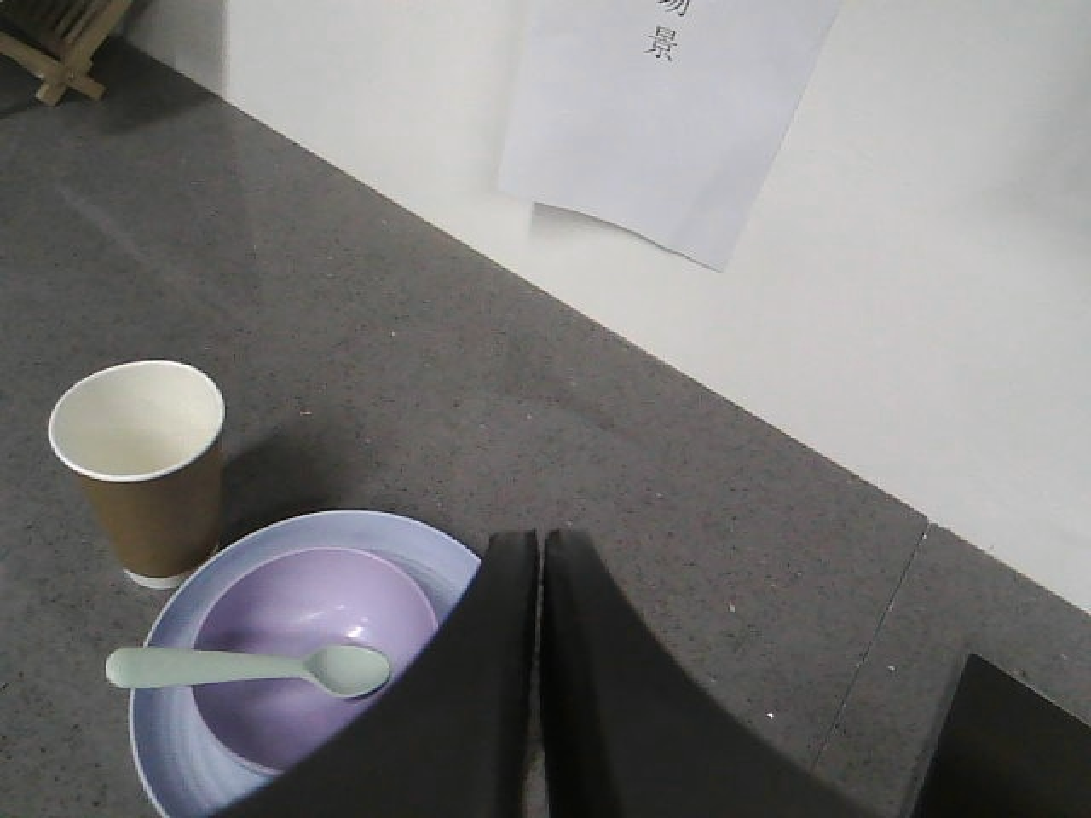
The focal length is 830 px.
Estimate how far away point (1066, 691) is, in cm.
58.5
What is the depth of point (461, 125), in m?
0.755
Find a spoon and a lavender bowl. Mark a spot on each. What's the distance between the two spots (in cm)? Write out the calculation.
Spoon: at (346, 672), depth ≈ 49.9 cm
Lavender bowl: at (316, 597), depth ≈ 50.9 cm
Offset in the image plane ≈ 4.7 cm
Depth offset = 50.9 - 49.9 = 1.0 cm
Total distance = √(offset in the image plane² + depth offset²) = √(4.7² + 1.0²) = 4.8 cm
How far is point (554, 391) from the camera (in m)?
0.703
